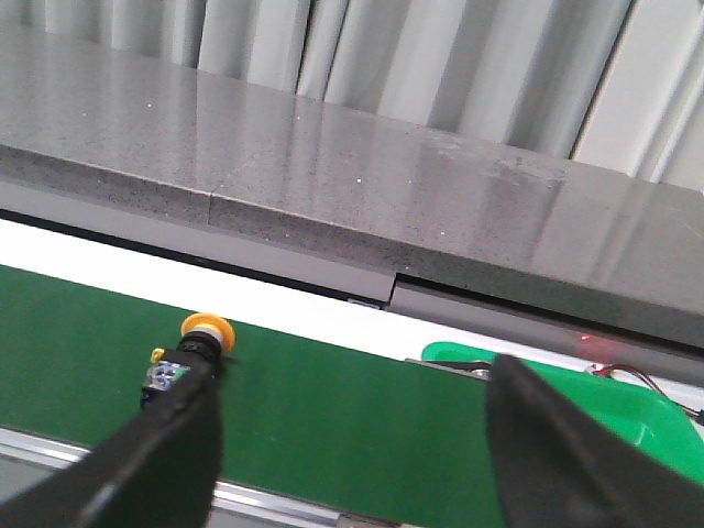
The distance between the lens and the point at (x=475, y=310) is 63.2 centimetres.
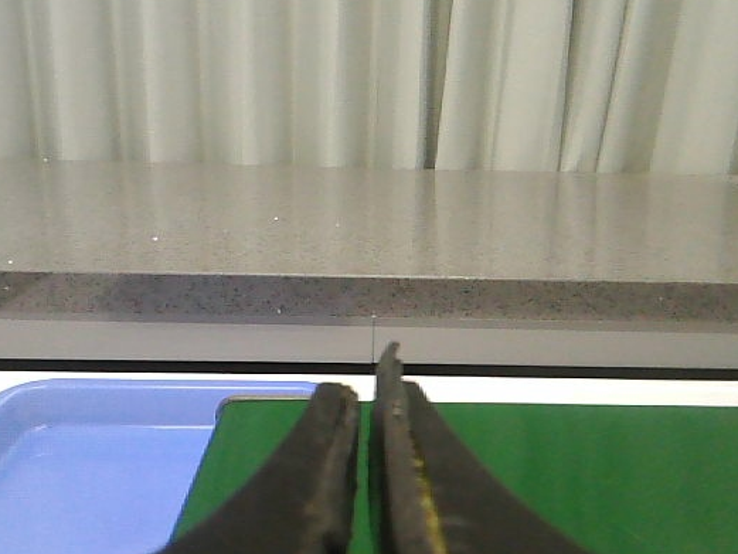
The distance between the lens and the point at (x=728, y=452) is 39.9 centimetres.
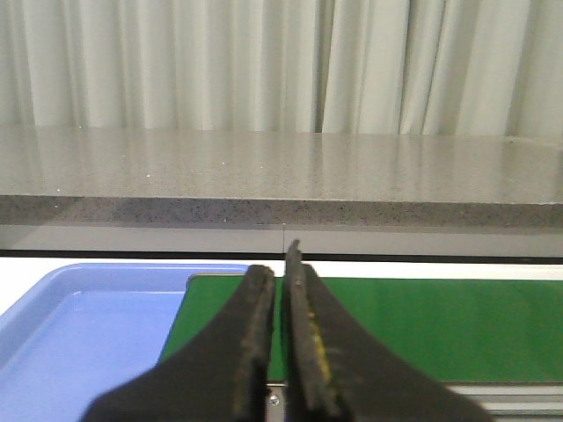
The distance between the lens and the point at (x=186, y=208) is 61.8 centimetres.
